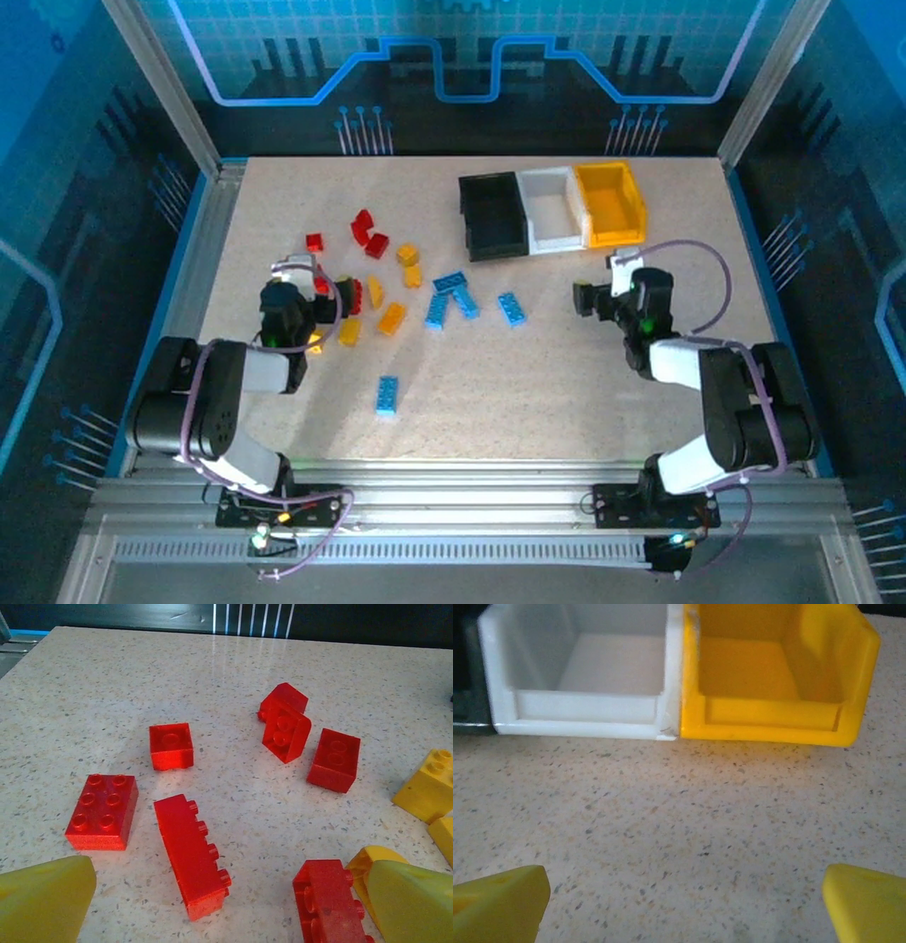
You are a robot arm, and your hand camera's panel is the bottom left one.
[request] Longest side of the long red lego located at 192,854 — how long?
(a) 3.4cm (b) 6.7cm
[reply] (b)
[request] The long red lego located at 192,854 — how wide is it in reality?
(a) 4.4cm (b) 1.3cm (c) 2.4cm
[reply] (c)
